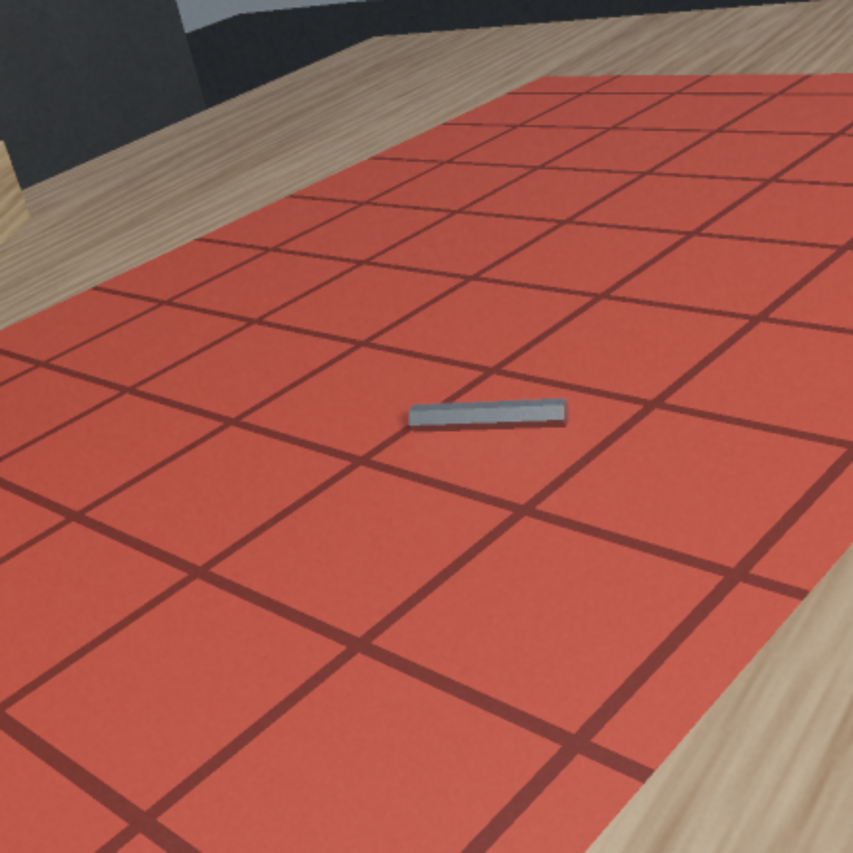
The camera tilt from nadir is 63 deg.
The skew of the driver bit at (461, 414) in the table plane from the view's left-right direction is 16 deg.
